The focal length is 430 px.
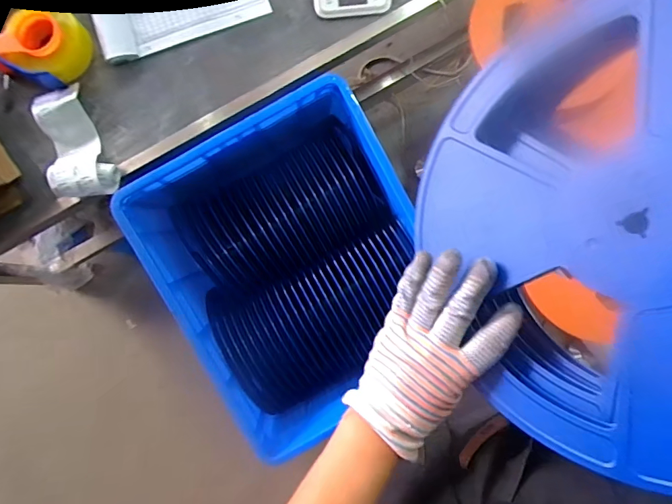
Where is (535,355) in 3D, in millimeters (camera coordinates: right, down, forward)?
(158, 82, 338)

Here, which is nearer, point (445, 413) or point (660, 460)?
point (660, 460)

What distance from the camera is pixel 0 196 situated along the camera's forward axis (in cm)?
73.0

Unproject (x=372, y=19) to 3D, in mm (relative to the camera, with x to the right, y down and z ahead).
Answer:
(71, -449, 822)

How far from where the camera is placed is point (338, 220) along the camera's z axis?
0.849m

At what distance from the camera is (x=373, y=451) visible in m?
0.340

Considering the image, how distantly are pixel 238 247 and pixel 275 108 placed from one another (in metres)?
0.274

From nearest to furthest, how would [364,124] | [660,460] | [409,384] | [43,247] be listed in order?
[660,460]
[409,384]
[364,124]
[43,247]

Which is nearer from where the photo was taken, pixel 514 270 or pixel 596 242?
pixel 596 242

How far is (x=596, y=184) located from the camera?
0.285 m

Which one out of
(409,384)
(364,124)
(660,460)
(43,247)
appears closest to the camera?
(660,460)

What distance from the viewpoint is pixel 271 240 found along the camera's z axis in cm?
83.4

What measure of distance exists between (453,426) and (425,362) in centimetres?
17.6

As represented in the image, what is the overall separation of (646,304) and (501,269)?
0.093 meters

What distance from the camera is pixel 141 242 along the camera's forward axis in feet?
2.478

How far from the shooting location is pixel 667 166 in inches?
10.19

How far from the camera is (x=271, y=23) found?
82.5 centimetres

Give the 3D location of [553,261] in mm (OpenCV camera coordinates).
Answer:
(156, 7, 306)

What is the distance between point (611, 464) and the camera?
27.5 cm

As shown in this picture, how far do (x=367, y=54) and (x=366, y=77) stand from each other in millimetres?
72

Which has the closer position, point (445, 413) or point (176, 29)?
point (445, 413)

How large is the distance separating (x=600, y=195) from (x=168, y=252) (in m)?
0.724

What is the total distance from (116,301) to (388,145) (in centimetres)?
87.8
